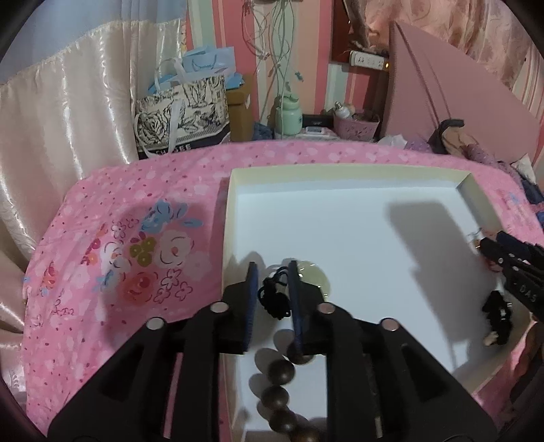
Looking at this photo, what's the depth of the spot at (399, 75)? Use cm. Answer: 55 centimeters
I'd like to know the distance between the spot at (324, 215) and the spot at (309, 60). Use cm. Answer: 77 centimeters
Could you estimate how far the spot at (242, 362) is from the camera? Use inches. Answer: 5 inches
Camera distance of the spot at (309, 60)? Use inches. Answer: 25 inches
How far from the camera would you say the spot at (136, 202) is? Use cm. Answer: 20 centimeters
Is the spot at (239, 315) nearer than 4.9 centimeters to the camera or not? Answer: no
